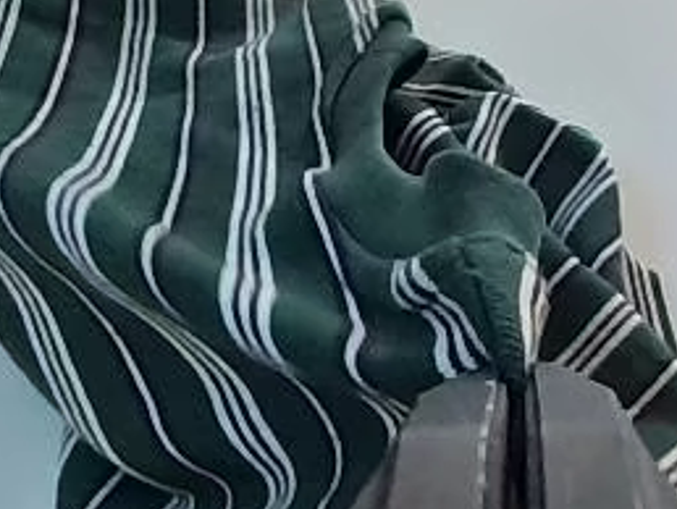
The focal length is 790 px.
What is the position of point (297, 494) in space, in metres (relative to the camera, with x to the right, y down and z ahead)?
(-0.009, 0.049, 0.161)

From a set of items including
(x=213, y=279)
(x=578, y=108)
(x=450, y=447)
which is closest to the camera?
(x=450, y=447)

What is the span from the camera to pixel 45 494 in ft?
0.710

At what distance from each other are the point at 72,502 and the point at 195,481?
35mm

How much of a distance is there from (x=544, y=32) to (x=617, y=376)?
185 millimetres

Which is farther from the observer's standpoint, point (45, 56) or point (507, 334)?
point (45, 56)

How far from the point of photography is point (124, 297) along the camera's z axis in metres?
0.184

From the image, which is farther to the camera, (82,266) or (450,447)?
(82,266)

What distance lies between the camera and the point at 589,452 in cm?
7.0

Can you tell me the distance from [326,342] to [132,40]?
11.2cm

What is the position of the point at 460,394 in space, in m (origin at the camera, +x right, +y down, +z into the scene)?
(0.013, 0.015, 0.084)

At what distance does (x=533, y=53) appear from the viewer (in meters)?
0.305

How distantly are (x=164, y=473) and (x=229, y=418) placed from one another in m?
0.023

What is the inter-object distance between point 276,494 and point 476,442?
0.322 ft

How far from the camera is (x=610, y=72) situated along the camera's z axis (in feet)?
0.970

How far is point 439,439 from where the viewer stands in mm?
76

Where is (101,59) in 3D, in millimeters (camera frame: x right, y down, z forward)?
(-57, -47, 224)

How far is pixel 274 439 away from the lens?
165 millimetres

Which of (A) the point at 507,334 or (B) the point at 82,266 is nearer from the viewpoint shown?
(A) the point at 507,334

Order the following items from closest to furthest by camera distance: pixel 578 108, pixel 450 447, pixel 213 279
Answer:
pixel 450 447, pixel 213 279, pixel 578 108

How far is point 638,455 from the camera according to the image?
6.9cm

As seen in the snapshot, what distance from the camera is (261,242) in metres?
0.173

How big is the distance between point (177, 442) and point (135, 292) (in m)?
0.033
